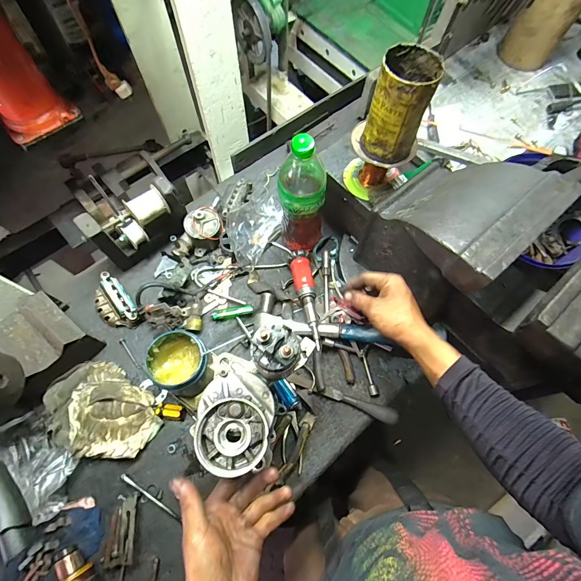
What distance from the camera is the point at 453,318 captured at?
523mm

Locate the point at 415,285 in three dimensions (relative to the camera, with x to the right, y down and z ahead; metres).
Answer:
(0.206, -0.006, 0.516)

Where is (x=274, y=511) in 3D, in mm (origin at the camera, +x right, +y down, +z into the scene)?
(-18, 264, 365)

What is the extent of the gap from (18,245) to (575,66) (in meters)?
1.660

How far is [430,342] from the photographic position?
400 millimetres

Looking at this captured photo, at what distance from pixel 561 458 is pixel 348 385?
307 mm

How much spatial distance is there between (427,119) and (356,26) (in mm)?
535

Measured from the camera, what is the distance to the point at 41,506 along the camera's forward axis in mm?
456

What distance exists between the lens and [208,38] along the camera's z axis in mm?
618

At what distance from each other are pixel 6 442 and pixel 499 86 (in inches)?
50.84

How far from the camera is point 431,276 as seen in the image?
45.8 centimetres

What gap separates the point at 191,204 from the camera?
0.706 m

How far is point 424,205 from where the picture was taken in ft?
1.494

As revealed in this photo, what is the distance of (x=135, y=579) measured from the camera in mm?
467

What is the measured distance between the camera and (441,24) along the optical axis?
0.767 metres

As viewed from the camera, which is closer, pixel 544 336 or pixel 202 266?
pixel 544 336

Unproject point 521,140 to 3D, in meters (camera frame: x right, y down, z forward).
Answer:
(0.551, -0.354, 0.761)

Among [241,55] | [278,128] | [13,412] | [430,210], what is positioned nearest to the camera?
[430,210]

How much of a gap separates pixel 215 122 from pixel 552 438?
2.741 feet

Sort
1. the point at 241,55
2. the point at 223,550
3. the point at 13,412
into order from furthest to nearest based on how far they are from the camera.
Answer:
the point at 241,55 → the point at 13,412 → the point at 223,550

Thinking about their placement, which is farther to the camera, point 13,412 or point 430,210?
point 13,412

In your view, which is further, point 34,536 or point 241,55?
point 241,55

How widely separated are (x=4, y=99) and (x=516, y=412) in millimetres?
915
